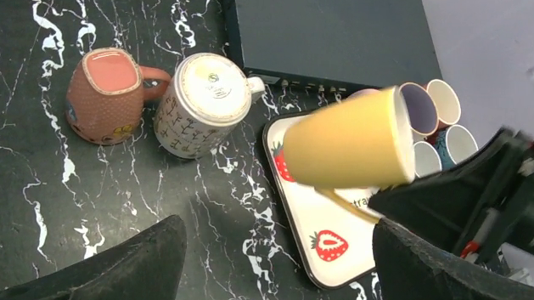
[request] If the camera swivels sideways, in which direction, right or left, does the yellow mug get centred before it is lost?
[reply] right
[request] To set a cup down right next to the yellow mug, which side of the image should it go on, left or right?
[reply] right
